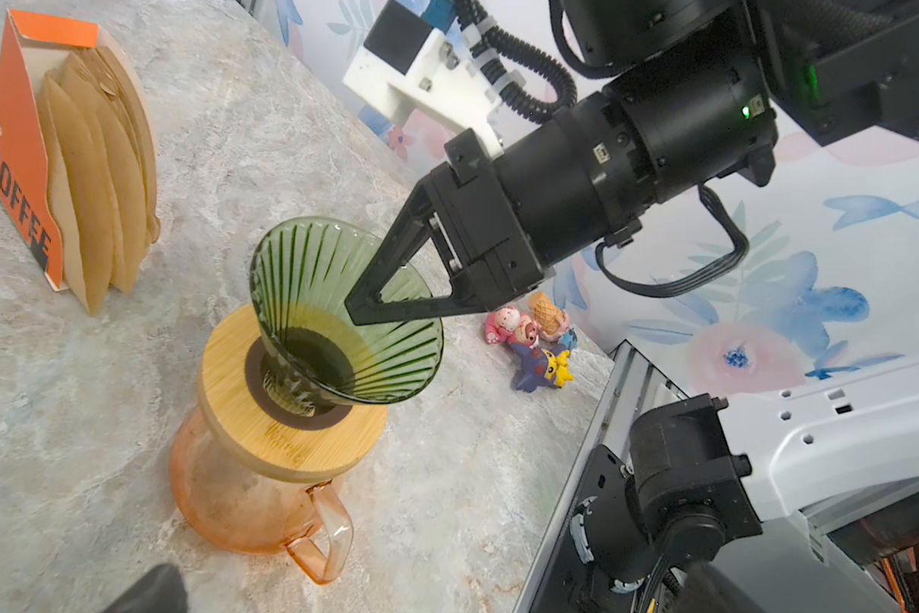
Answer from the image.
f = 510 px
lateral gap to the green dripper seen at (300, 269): 0.065 m to the left
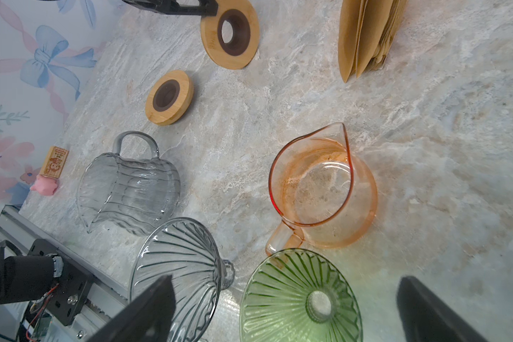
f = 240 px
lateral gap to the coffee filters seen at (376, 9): 0.099 m to the right
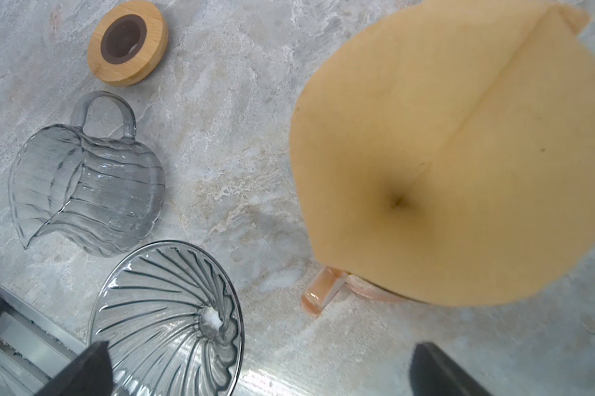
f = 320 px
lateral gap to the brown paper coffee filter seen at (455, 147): 0.084 m to the right
